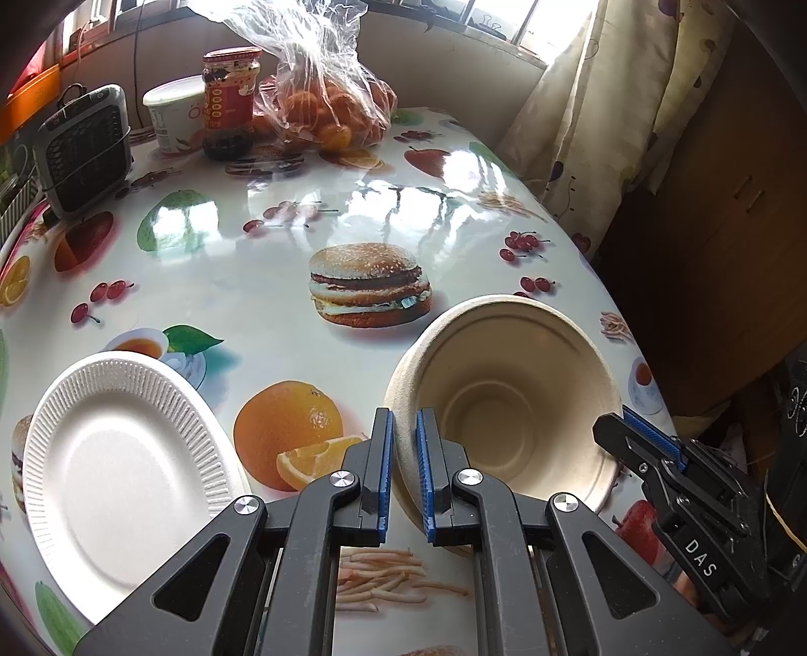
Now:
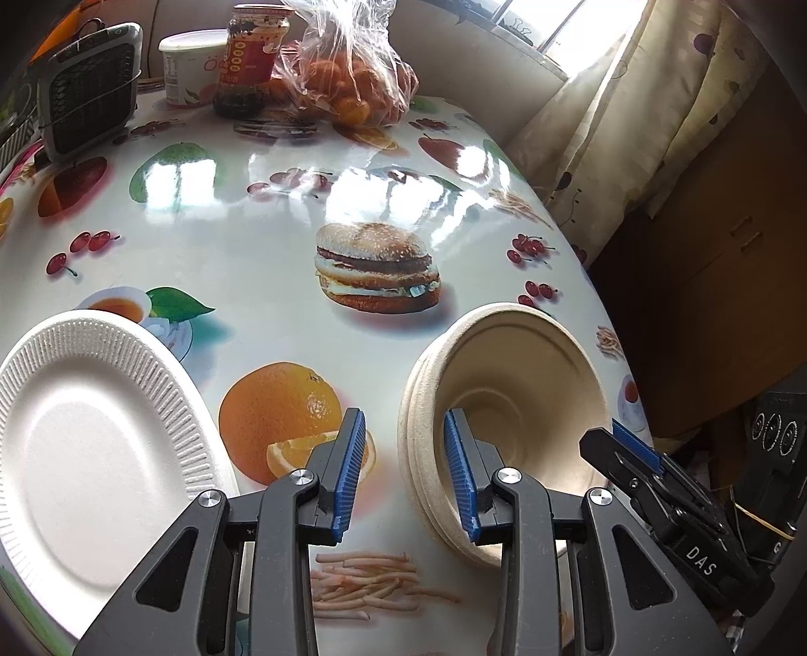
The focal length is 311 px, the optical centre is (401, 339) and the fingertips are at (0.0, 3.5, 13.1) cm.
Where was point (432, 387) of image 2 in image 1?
[410, 387]
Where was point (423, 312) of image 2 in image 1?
[415, 321]
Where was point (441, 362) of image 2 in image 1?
[417, 361]
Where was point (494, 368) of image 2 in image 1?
[491, 360]
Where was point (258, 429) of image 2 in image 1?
[267, 442]
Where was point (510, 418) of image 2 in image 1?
[518, 407]
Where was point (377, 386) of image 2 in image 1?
[371, 394]
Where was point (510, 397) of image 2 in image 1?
[515, 387]
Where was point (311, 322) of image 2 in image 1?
[310, 342]
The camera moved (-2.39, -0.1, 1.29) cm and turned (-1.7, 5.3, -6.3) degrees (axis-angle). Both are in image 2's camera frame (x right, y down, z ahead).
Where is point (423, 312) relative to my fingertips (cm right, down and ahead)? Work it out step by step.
Match in image 1: (415, 321)
Lens distortion: small
Without the rotation = (415, 321) rotated by (1.7, -5.3, 6.3) degrees = (389, 312)
Shift in x = 389 − 423 = -34 px
Pixels from centre = 389 − 401 = -12 px
Depth = (focal length × move right − pixels from centre × move ahead) ÷ shift = (311 × (-2.39) − (-12) × 1.29) ÷ (-34) = (-743.29 − (-15.48)) ÷ (-34) = -727.81 ÷ (-34) = 21.4 cm
Right of the camera = (x − centre x) × depth ÷ focal length = (423 − 401) × 21.4 ÷ 311 = 1.5 cm
Down from the camera = (y − centre y) × depth ÷ focal length = (312 − 339) × 21.4 ÷ 311 = -1.9 cm
Offset = (right, down, depth) − fingertips = (1.5, -1.9, 21.4) − (0.0, 3.5, 13.1) = (1.5, -5.4, 8.3) cm
Between the fingers? no
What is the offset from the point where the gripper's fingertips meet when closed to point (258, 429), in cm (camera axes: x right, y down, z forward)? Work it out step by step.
Match in image 1: (267, 442)
Lens distortion: too large to triangulate
Estimated depth ≈ 13.6 cm
Right of the camera ≈ -7.0 cm
Down from the camera ≈ 4.4 cm
Offset = (right, down, depth) − fingertips = (-7.0, 4.4, 13.6) − (0.0, 3.5, 13.1) = (-7.0, 0.9, 0.5) cm
Between the fingers? no
